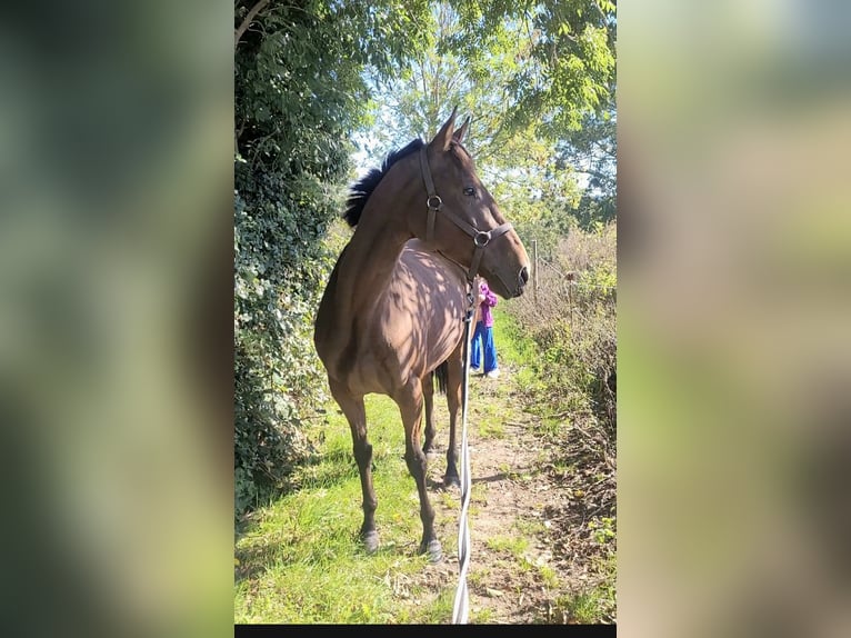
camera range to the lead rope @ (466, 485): 8 ft.
